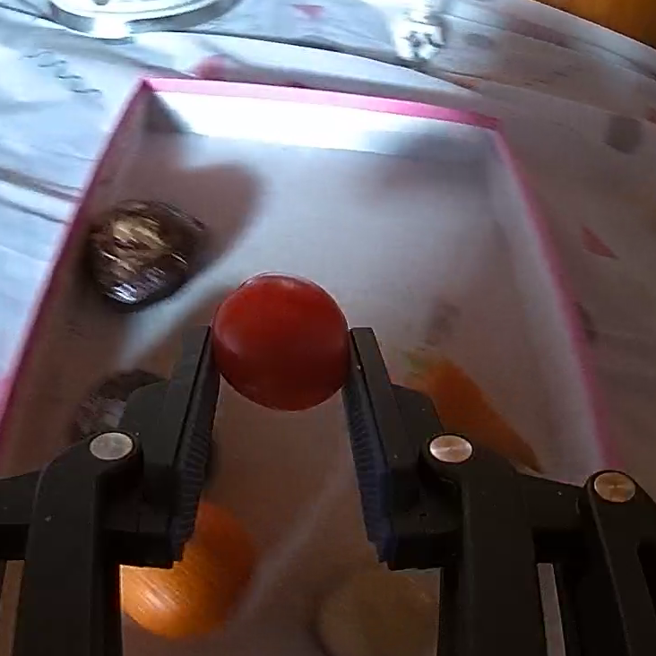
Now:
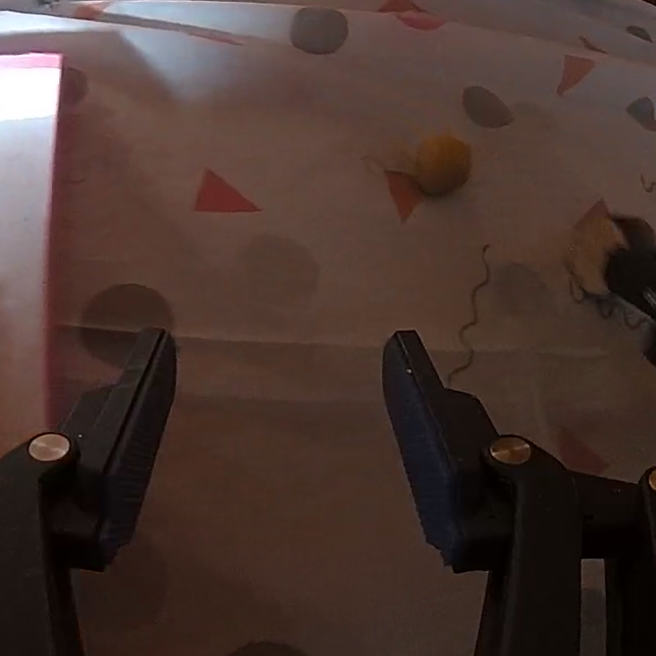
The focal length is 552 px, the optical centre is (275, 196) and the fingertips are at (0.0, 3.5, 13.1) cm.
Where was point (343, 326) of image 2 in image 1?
out of view
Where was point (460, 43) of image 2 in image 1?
out of view
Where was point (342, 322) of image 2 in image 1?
out of view
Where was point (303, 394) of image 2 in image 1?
out of view
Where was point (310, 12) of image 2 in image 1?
[617, 117]
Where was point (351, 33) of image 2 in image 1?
[644, 138]
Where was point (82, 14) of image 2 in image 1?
[457, 85]
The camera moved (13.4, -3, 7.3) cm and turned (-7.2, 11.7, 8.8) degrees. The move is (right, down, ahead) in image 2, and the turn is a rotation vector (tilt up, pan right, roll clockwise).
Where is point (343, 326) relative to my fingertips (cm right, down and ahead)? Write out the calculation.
Same point in image 1: out of view, so can't triangulate
Estimated depth ~ 18.3 cm
Right of the camera = (x - centre x) * depth / focal length = (343 - 275) * 18.3 / 552 = 2.3 cm
Down from the camera = (y - centre y) * depth / focal length = (326 - 196) * 18.3 / 552 = 4.3 cm
Offset = (right, down, depth) - fingertips = (2.3, 4.3, 18.3) - (0.0, 3.5, 13.1) = (2.3, 0.8, 5.2) cm
Between the fingers? no
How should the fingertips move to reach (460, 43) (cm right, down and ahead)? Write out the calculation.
Same point in image 1: out of view, so can't triangulate
Estimated depth ~ 28.5 cm
Right of the camera ~ 10.2 cm
Down from the camera ~ -8.5 cm
Offset = (right, down, depth) - fingertips = (10.2, -8.5, 28.5) - (0.0, 3.5, 13.1) = (10.2, -12.0, 15.4) cm
Between the fingers? no
